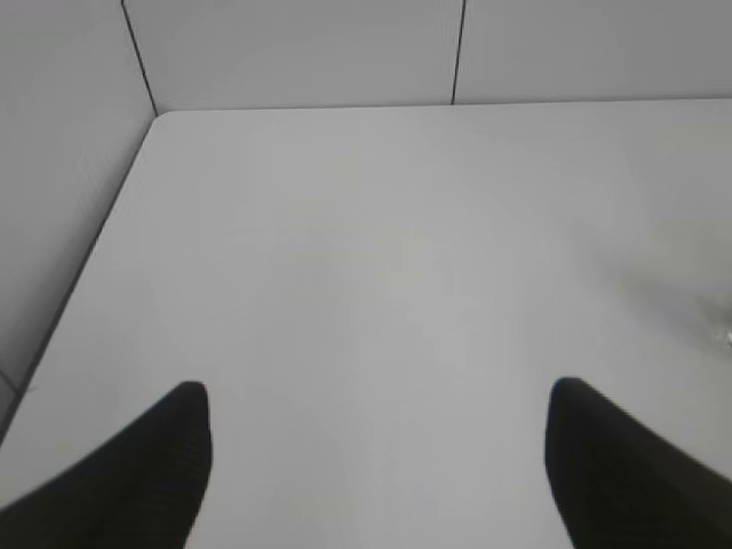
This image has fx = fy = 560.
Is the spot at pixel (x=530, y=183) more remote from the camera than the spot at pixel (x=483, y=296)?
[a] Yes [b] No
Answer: a
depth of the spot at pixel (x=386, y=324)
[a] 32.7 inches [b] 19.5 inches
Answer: b
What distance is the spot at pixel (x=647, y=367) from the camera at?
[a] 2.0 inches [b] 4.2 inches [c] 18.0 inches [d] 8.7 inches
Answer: c
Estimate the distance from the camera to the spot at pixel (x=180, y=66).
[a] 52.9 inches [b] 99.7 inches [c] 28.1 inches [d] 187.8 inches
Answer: c
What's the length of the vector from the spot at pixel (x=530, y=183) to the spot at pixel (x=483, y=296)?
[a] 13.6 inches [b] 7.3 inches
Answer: b
